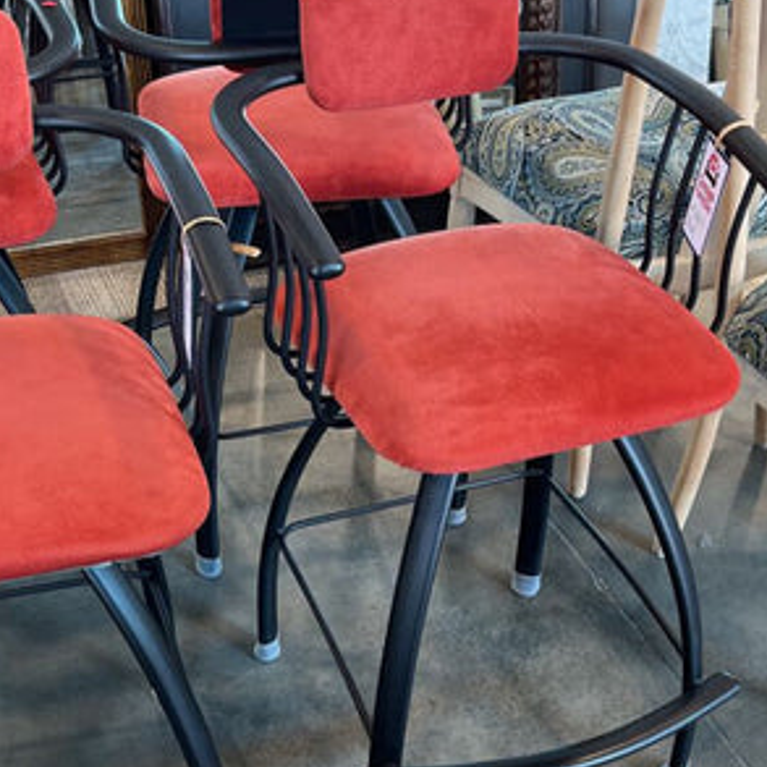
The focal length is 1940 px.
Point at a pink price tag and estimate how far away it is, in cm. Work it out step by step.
Location: (705, 197)
Edges: (695, 249), (718, 145)
Apparent size = √((718 − 695)² + (249 − 145)²) = 107 px
Actual size ≈ 11.7 cm
Distance = focal length × actual size ÷ apparent size = 1940 × 11.7 ÷ 107 = 212.1 cm
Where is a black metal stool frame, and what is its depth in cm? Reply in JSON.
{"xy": [441, 490], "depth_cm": 196.7}
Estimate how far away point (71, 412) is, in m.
1.849
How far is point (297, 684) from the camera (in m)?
2.458
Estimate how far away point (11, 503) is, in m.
1.744
